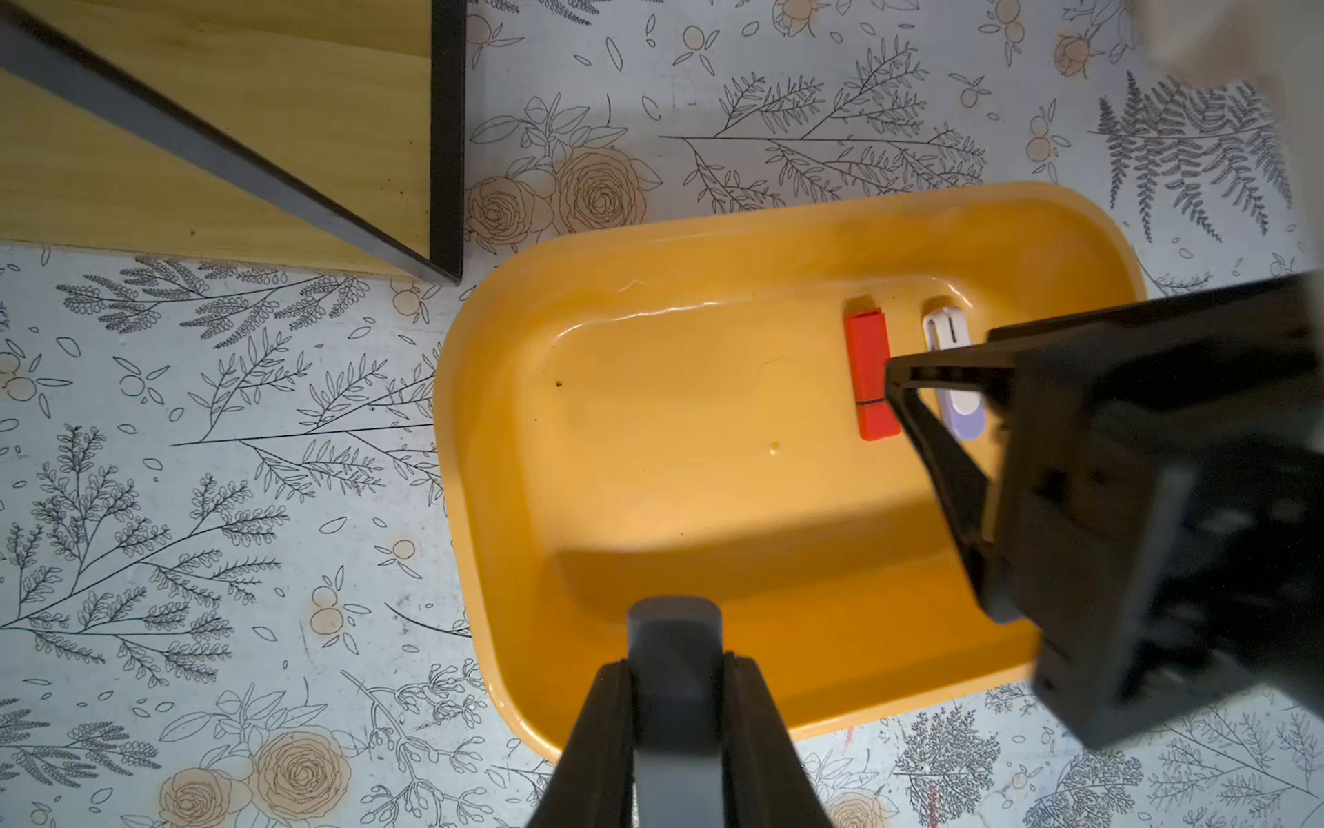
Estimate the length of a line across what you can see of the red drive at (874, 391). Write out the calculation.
True size ≈ 5.4 cm
Opposite edges: (863, 312), (881, 438)
Apparent size = √((881 - 863)² + (438 - 312)²) = 127 px
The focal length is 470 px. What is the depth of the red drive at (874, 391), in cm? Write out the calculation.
Distance = focal length × true size / apparent size = 470 × 5.4 / 127 = 20.0 cm
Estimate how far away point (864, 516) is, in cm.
21.8
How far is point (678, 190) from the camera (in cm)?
19.8
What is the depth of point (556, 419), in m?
0.197
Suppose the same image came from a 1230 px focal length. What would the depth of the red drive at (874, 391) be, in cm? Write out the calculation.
Distance = focal length × true size / apparent size = 1230 × 5.4 / 127 = 52.3 cm
